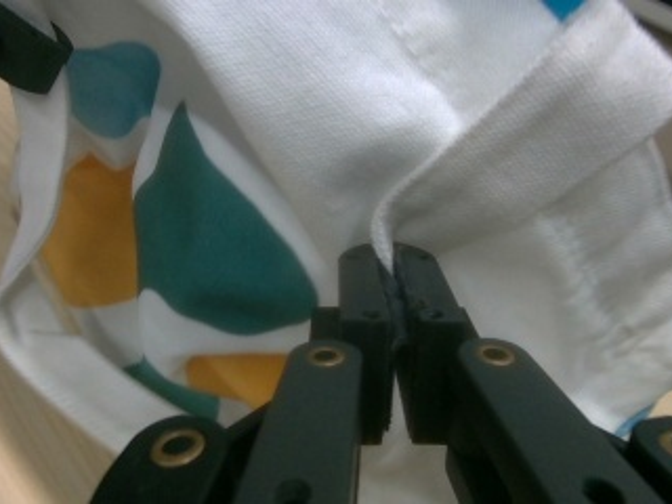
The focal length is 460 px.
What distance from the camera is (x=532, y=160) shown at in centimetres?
9.4

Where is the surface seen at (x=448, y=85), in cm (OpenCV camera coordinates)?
(2.9, -4.3, 11.7)

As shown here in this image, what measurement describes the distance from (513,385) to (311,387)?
28 mm

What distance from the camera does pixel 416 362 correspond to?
3.05 inches

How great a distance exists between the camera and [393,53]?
0.115m

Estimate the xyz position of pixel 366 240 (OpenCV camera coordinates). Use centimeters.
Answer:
(0.9, -0.3, 13.4)

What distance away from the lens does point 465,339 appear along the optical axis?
0.076 metres

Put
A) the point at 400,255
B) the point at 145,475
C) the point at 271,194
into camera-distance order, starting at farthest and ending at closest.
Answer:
the point at 271,194 → the point at 400,255 → the point at 145,475

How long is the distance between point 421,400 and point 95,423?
5.09 inches

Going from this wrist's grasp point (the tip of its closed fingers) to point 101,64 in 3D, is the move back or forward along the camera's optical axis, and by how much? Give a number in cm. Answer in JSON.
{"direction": "forward", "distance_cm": 6.0}

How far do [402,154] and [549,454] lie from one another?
0.259ft

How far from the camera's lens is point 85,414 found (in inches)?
6.31

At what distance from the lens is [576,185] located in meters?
0.096

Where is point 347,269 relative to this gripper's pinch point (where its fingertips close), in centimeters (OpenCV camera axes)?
(-0.7, -0.3, -1.6)

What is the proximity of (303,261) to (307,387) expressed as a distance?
8.9cm

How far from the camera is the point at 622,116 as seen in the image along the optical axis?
0.293 ft

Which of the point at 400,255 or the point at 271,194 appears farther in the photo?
the point at 271,194

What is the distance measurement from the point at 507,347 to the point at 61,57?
0.613ft

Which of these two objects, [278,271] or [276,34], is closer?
[276,34]

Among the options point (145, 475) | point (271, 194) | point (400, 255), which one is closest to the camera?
point (145, 475)

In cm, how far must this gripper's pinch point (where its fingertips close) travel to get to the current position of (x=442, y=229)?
2.0

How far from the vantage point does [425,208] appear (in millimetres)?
107

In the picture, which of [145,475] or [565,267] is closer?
[145,475]

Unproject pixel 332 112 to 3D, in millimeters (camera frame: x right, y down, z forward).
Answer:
(-1, -34, 111)

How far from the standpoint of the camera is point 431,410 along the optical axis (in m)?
0.079

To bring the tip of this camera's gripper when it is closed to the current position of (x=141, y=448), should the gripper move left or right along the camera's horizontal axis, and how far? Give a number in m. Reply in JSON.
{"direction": "left", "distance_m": 0.033}
